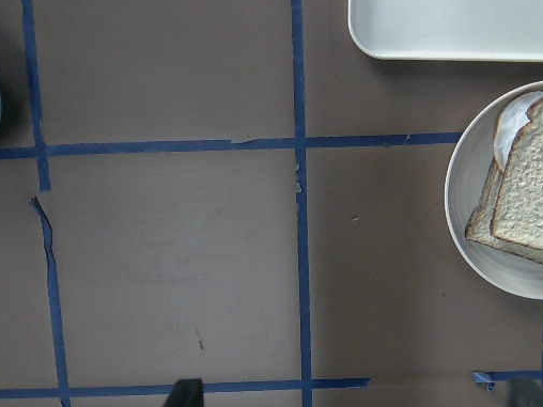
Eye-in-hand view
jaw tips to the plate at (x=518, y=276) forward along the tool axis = 0.31 m
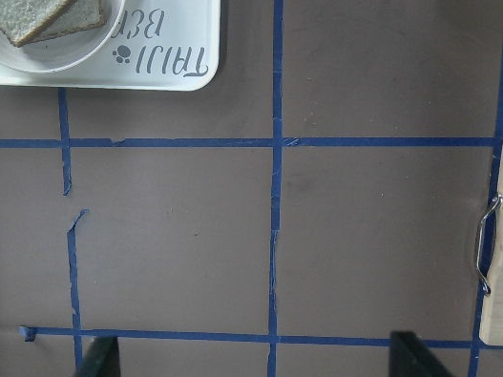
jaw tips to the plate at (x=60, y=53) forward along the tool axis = 0.36 m
